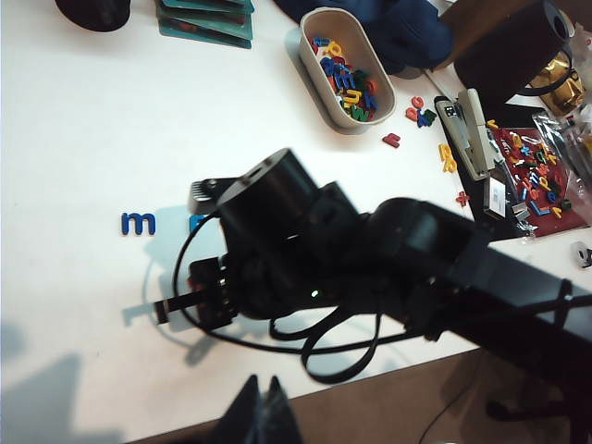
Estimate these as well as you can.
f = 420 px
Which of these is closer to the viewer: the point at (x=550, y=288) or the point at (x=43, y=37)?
The point at (x=550, y=288).
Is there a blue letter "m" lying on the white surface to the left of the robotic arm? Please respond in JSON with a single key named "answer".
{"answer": "yes"}
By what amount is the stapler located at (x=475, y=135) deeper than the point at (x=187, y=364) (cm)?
Around 29.6cm.
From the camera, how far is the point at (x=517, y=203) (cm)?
Around 77.5cm.
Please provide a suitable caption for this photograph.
A black robotic arm reaches over a white table on which colourful plastic letters and a container of letters are placed.
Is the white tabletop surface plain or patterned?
The white tabletop surface is plain.
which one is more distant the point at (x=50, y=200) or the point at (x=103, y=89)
The point at (x=103, y=89).
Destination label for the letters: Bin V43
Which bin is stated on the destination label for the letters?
The destination label states Bin V43.
